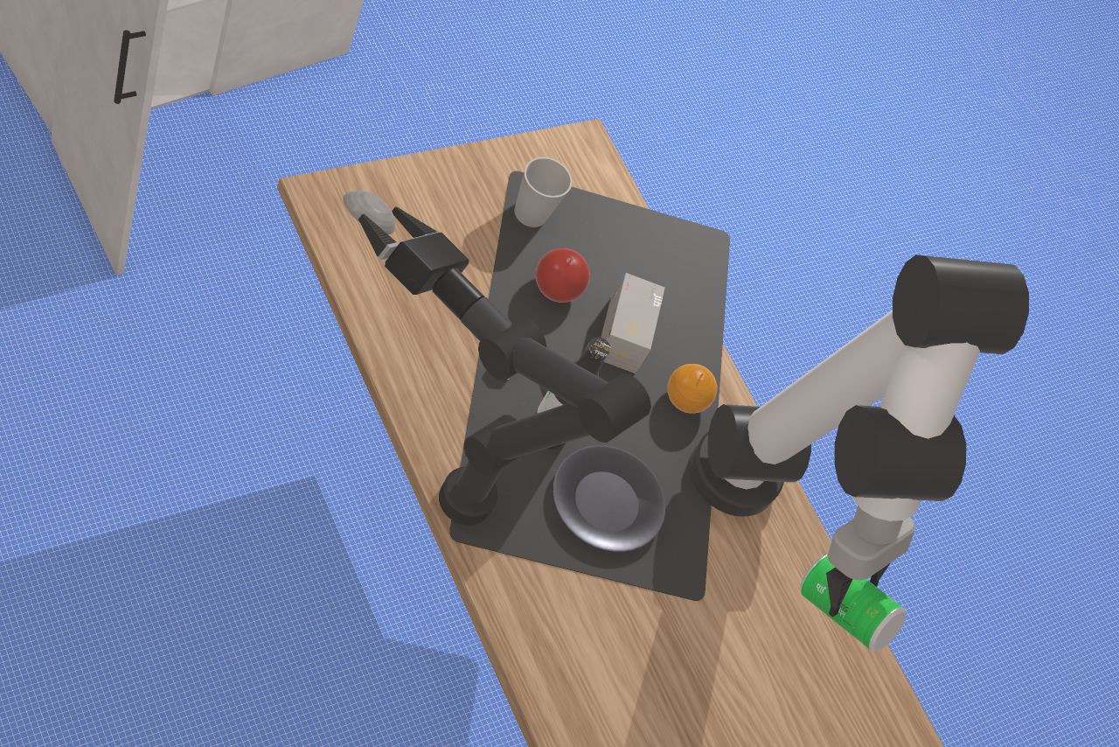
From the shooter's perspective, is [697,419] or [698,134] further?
[698,134]

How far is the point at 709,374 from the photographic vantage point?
2.507 meters

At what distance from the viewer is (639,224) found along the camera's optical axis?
8.863 ft

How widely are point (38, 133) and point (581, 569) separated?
152.4cm

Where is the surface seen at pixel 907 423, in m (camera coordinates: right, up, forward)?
(0.394, -0.057, 1.928)

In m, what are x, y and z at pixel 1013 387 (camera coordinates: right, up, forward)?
(0.969, -0.029, 3.639)

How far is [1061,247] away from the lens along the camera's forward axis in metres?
3.904

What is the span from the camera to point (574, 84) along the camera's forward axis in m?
3.708

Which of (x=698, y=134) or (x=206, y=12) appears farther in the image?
(x=698, y=134)

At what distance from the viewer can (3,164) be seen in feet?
10.387

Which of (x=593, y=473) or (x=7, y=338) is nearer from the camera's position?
(x=593, y=473)

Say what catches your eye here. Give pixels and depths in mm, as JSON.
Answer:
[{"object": "cup", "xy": [541, 191], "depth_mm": 2639}, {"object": "can", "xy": [856, 607], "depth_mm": 2094}]

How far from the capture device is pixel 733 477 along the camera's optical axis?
239.7 centimetres

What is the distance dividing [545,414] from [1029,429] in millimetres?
1814

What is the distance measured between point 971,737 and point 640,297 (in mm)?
1191

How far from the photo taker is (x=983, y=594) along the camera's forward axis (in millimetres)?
3334

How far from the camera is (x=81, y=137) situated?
304.9cm

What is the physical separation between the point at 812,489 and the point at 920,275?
1.471 meters
